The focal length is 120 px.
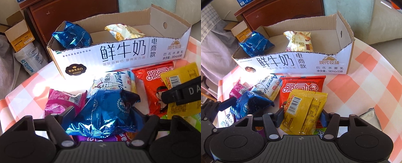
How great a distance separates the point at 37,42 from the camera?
1.896 feet

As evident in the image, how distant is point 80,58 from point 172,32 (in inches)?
9.33

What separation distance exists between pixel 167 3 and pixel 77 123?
0.519 meters

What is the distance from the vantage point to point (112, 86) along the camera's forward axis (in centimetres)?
19.8

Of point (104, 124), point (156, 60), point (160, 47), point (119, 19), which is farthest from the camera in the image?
point (119, 19)

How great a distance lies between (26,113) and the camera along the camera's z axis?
0.696 feet

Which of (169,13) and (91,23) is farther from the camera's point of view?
(91,23)

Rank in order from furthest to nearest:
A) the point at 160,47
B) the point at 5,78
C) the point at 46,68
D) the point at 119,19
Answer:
1. the point at 5,78
2. the point at 119,19
3. the point at 46,68
4. the point at 160,47

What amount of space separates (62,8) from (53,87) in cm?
36.6

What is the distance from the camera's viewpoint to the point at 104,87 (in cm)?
20.1

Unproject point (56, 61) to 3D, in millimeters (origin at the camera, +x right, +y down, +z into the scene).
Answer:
(-82, -37, 208)

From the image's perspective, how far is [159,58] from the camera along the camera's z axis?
0.224 metres

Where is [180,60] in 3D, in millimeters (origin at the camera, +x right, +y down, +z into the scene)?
(191, -51, 235)

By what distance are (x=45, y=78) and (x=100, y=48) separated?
15.9 centimetres

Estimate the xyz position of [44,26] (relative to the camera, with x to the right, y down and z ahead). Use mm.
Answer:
(-235, -228, 422)

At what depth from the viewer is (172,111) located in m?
0.141

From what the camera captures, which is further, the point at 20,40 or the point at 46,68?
the point at 20,40

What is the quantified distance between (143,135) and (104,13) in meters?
0.623

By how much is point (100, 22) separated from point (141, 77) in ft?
0.798

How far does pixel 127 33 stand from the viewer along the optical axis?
0.785 ft

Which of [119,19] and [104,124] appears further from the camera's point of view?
[119,19]

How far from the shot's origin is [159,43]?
19.7 centimetres

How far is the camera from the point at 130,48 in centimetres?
20.2
